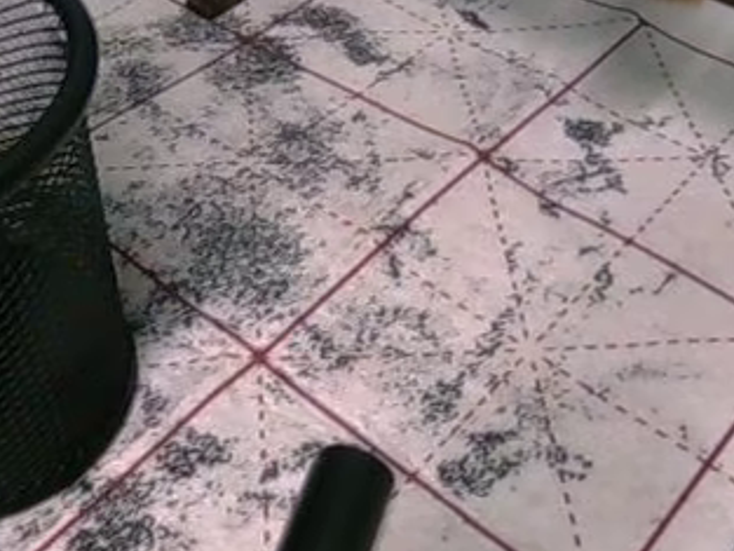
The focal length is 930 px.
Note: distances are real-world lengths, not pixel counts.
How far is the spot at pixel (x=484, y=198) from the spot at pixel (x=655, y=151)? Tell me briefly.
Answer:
About 6.1 cm apart.
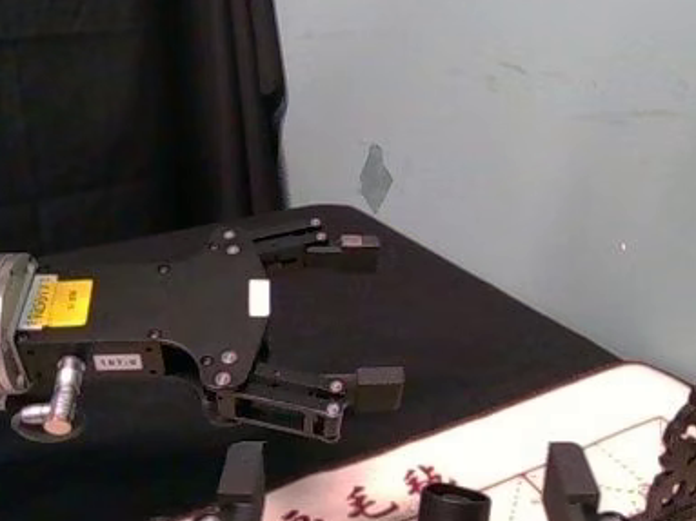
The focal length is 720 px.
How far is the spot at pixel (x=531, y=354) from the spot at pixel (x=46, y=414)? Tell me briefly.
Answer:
About 33.3 cm apart.
